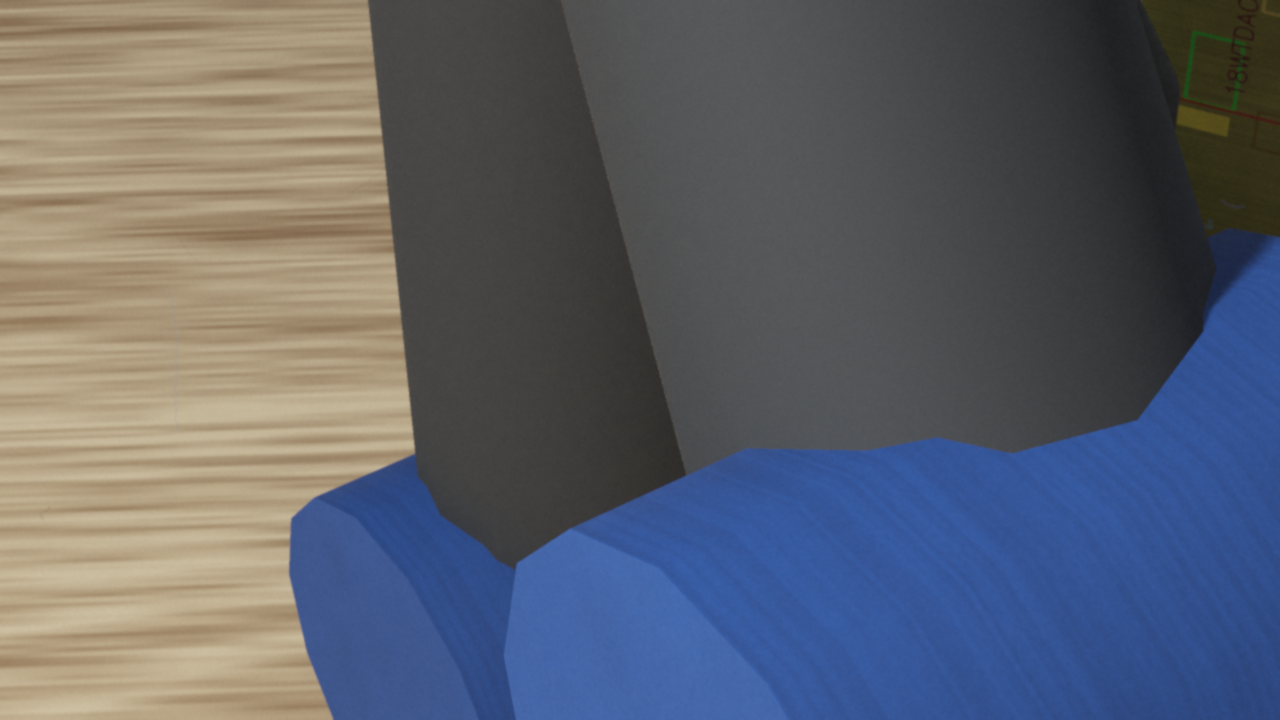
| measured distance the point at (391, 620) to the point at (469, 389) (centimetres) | 6.3 |
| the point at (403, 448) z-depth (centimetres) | 87.6 |
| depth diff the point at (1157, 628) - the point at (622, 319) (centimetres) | -22.7 |
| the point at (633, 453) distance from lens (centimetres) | 59.3 |
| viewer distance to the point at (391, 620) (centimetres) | 62.8 |
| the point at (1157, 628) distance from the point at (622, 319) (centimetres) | 23.8 |
